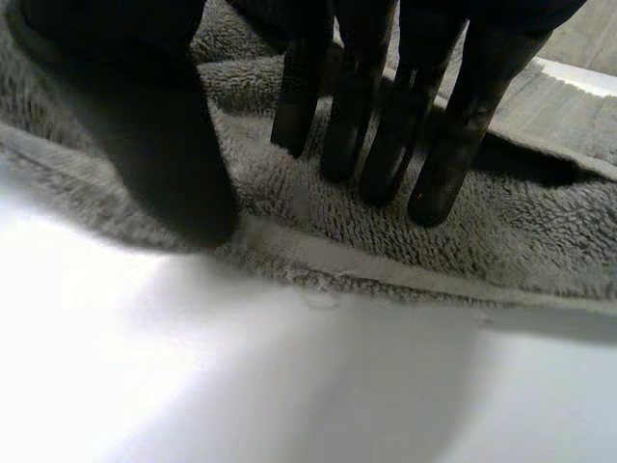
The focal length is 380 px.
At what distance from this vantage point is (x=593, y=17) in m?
0.541
